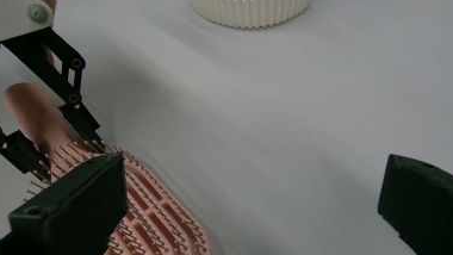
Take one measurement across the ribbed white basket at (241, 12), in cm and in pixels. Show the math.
Actual size ~ 10.6 cm
Opposite edges: (198, 13), (299, 13)
Size in the image = 299 - 198 = 101 px
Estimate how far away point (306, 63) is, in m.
0.22
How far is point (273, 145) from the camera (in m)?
0.18
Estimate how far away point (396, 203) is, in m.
0.08
